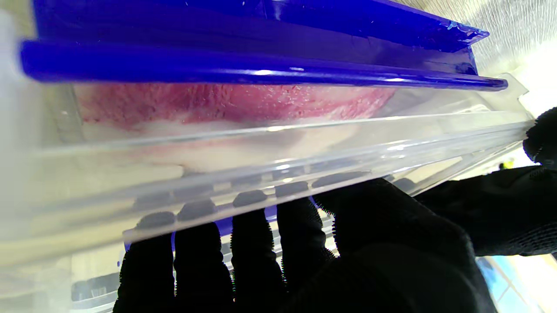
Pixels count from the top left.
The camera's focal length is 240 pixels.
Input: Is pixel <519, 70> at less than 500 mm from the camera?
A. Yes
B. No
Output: A
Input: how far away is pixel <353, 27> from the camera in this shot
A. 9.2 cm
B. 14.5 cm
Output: A
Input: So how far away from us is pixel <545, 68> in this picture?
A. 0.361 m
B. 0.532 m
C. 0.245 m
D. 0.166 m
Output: C
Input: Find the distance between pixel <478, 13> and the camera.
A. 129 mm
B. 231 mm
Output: A
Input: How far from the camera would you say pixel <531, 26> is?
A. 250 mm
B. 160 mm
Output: B
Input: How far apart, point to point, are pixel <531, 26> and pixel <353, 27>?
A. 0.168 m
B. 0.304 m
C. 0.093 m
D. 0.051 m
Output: A
